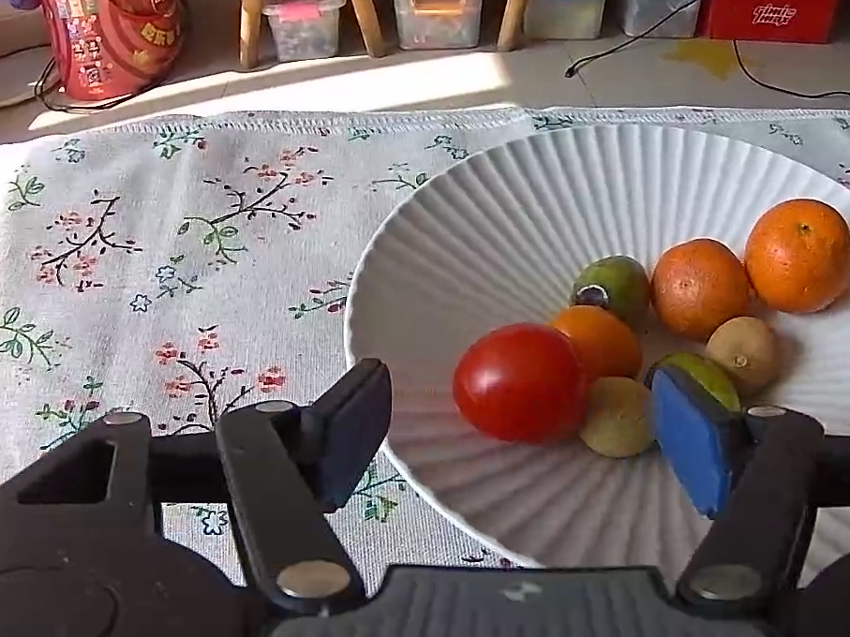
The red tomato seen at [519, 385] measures thirty-eight millimetres across.
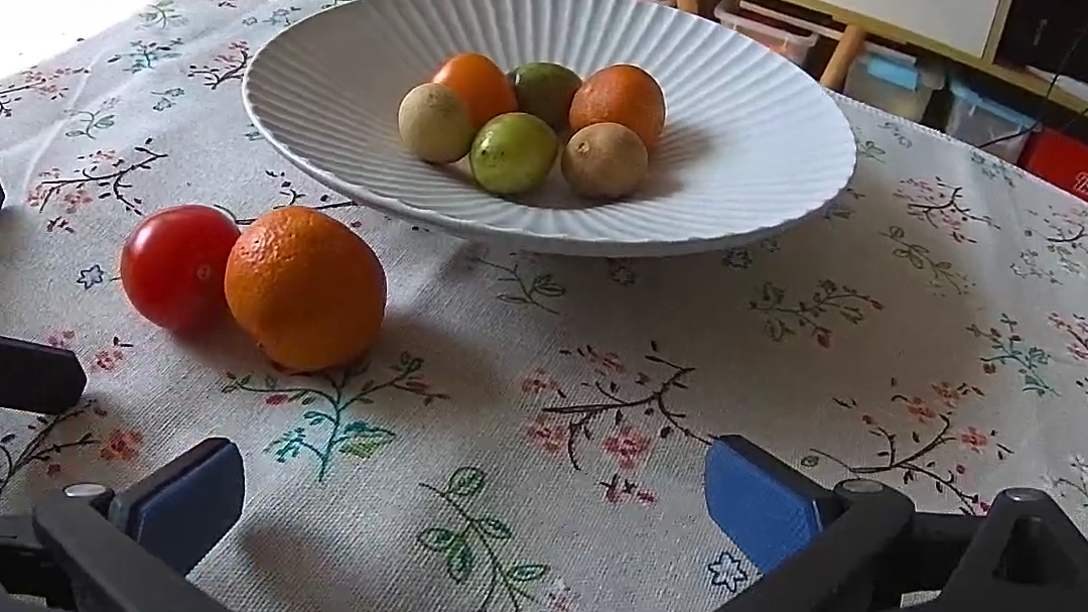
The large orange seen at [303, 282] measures forty-two millimetres across.
